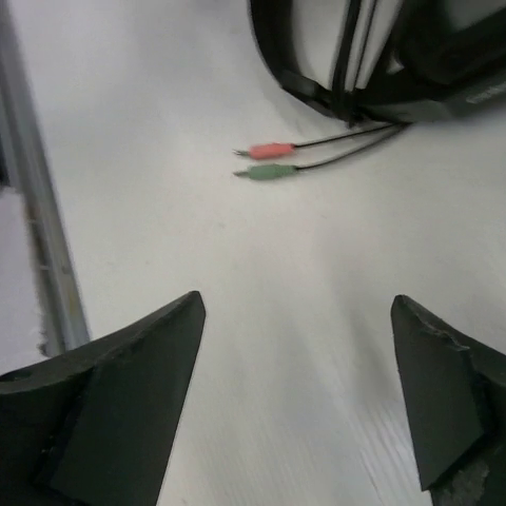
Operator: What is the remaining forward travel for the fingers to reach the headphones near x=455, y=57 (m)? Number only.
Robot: 0.091
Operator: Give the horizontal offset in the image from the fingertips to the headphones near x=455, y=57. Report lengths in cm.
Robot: 6.4 to the right
